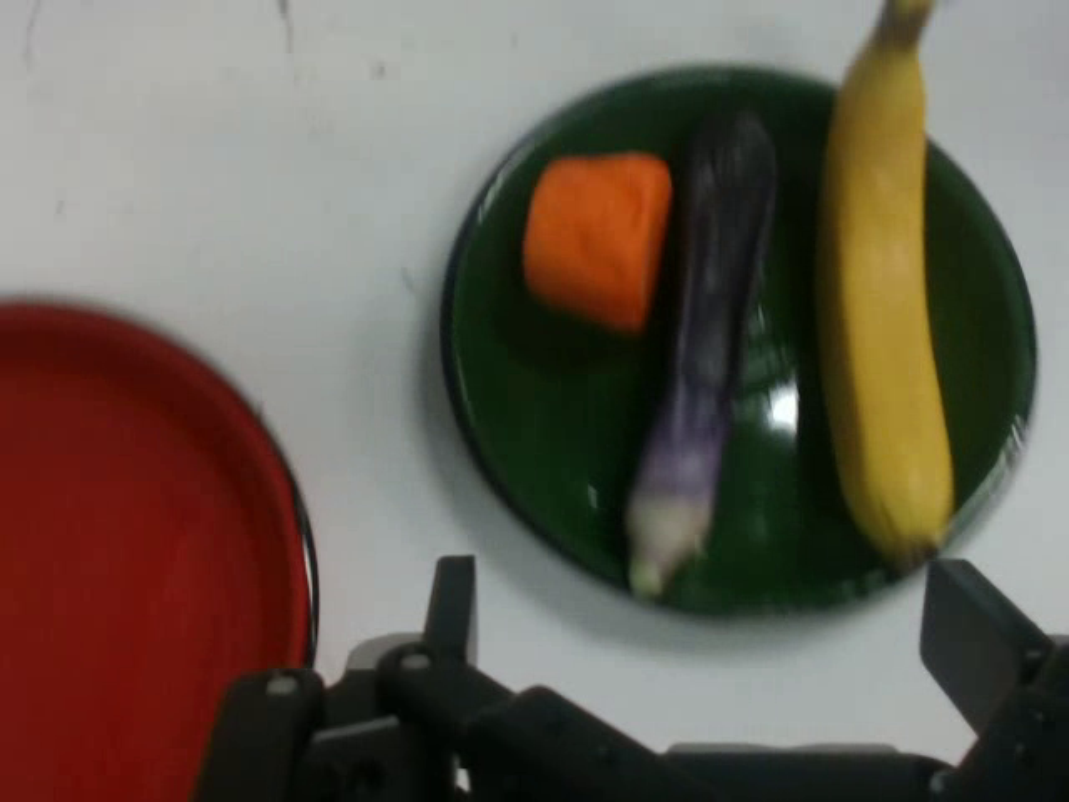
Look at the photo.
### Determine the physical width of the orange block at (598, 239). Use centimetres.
around 5.1cm

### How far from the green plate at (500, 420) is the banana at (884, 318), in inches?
around 5.6in

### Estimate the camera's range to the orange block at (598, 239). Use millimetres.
around 371mm

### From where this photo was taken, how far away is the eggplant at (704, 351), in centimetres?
around 35.8cm

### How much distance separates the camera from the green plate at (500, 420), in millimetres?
around 379mm

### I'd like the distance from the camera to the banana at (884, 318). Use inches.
around 14.0in

